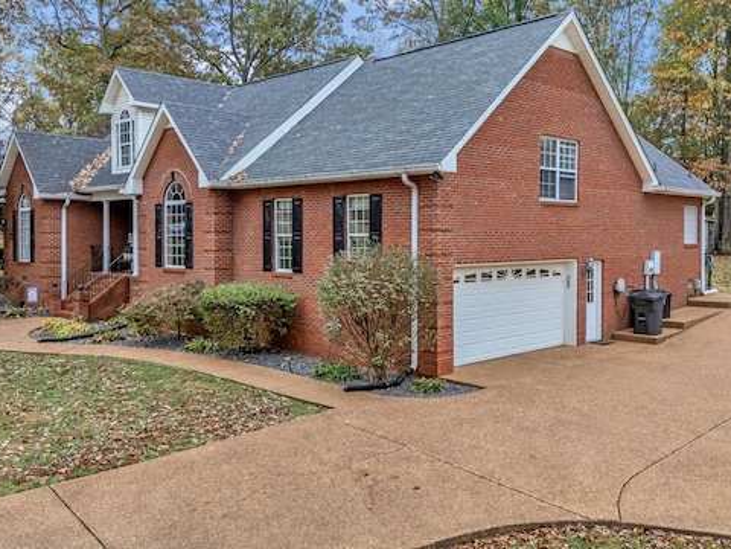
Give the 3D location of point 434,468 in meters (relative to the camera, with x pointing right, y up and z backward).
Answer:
(0.72, -2.03, -6.43)

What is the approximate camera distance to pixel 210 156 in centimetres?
1401

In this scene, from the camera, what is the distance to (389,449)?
23.1ft

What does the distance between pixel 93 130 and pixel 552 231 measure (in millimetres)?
28756

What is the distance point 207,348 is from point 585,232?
8.44 meters

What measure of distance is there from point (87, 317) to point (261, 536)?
1286cm

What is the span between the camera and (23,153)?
18765 millimetres

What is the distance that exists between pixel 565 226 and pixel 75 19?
2743 cm

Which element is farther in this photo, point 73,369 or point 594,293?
point 594,293

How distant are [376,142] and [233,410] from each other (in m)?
5.64

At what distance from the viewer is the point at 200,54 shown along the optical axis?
102 feet

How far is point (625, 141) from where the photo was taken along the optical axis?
46.5 feet

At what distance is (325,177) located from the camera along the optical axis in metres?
11.3

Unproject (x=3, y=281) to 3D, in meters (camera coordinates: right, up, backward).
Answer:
(-12.27, -0.23, -20.89)

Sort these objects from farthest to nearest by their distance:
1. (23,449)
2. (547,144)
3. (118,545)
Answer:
(547,144) → (23,449) → (118,545)

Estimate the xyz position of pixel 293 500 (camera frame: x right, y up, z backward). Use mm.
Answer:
(-668, -2087, -5684)

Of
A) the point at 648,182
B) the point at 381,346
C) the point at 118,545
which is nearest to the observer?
the point at 118,545

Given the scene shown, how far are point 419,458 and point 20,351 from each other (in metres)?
9.78

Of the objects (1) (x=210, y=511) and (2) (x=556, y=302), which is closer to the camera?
(1) (x=210, y=511)

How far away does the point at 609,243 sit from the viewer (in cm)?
1399

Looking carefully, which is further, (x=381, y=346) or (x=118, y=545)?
(x=381, y=346)

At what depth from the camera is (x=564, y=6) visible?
30.1 m

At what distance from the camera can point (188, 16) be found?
30.2 m
